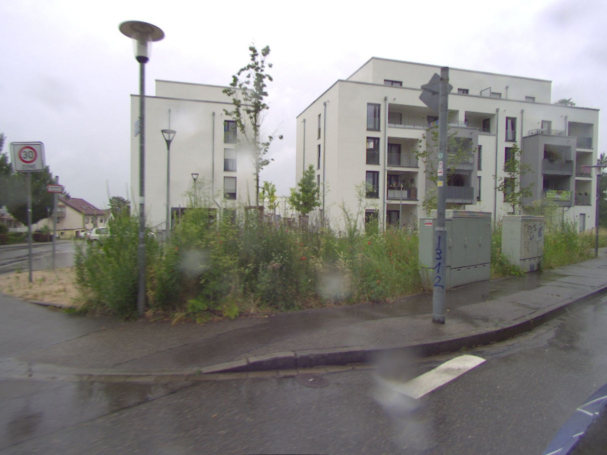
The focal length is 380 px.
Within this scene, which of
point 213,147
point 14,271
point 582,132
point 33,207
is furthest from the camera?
point 33,207

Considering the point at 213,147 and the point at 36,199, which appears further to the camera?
the point at 36,199

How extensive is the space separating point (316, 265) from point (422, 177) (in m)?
31.0

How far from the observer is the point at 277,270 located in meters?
6.47

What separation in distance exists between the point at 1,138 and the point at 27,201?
64.2ft

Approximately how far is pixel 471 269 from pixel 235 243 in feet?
17.9

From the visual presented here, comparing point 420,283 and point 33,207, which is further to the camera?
point 33,207

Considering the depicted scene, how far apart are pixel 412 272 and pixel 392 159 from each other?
101 feet

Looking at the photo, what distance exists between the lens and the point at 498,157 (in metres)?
37.8

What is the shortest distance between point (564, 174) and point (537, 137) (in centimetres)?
522

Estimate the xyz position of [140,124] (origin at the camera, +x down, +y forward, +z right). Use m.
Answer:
(-1.47, 5.48, -2.42)

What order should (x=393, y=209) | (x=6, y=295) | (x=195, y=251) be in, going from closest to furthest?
(x=195, y=251), (x=6, y=295), (x=393, y=209)

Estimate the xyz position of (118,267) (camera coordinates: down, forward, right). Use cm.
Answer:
(55, 534, -267)

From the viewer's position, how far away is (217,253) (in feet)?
20.1

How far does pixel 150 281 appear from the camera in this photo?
569 centimetres

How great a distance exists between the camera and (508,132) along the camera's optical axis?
38.0 metres

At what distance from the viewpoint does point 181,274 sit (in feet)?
17.7

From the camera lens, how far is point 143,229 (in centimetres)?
583

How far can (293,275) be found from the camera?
6.37 meters

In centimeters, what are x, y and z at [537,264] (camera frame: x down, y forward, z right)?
(105, 1156, 694)

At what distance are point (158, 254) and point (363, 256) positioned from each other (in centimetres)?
385

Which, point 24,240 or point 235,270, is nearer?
point 235,270

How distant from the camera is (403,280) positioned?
7824 mm
